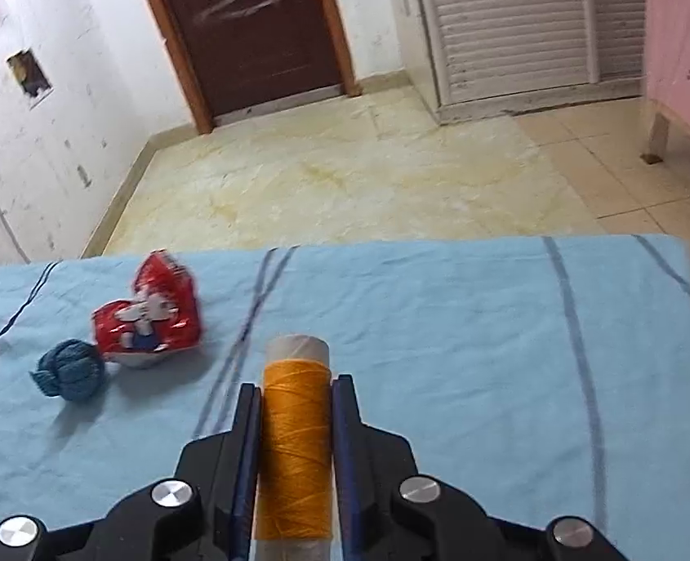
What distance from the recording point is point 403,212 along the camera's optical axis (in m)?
1.653

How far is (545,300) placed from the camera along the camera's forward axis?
0.236 meters

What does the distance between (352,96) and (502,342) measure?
2.512m

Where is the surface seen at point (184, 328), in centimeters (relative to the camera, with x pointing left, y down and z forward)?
(8.2, 2.5, 24.9)

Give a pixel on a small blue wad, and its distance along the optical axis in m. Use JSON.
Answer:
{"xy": [69, 370], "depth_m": 0.232}

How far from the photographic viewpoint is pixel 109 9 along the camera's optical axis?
2080mm

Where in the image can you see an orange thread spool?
[291, 451]

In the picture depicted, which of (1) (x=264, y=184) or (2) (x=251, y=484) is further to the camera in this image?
(1) (x=264, y=184)

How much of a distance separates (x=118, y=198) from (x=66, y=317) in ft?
6.678

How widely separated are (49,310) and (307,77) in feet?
8.016

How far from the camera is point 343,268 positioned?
0.286 metres

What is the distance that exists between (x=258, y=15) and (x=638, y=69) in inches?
74.91

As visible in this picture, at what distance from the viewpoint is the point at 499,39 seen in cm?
183.1

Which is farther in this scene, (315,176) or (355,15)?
(355,15)

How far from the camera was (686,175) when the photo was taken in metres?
1.476

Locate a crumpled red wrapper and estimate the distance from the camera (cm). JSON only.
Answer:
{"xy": [151, 317], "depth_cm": 24.7}

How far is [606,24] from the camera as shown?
1802 mm

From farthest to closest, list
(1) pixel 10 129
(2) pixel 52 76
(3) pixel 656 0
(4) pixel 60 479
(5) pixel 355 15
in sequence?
(5) pixel 355 15, (2) pixel 52 76, (1) pixel 10 129, (3) pixel 656 0, (4) pixel 60 479

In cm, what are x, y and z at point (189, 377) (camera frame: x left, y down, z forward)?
(7.9, 5.0, 24.5)

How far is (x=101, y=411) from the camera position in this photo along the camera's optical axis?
0.237m
